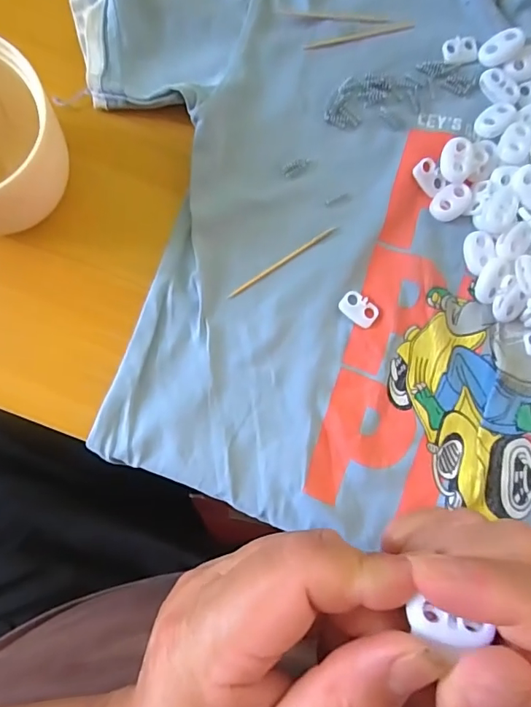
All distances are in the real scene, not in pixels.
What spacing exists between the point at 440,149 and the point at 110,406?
0.652 feet

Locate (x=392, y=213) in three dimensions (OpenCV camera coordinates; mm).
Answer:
(62, -68, 231)

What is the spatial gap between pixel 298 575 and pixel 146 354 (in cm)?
12.1

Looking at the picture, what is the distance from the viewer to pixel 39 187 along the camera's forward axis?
0.183 metres

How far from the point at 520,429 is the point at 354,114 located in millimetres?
173

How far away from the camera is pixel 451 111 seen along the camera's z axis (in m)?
0.243

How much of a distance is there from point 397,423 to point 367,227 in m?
0.094

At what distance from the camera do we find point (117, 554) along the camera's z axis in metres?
0.291

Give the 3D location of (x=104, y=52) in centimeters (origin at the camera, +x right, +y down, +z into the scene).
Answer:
(-7.4, -13.8, 21.8)

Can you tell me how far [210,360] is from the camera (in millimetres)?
215

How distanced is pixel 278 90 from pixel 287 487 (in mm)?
190

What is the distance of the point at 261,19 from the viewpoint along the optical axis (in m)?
0.235

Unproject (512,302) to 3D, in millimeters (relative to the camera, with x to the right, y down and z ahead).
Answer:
(118, -24, 228)

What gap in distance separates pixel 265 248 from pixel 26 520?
217mm

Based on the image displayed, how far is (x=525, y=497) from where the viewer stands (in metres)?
0.226

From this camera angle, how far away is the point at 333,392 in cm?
22.0

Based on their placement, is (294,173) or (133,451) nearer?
(133,451)

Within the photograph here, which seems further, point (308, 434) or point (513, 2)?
point (513, 2)

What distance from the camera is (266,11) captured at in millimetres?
236

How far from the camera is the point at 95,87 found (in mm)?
215
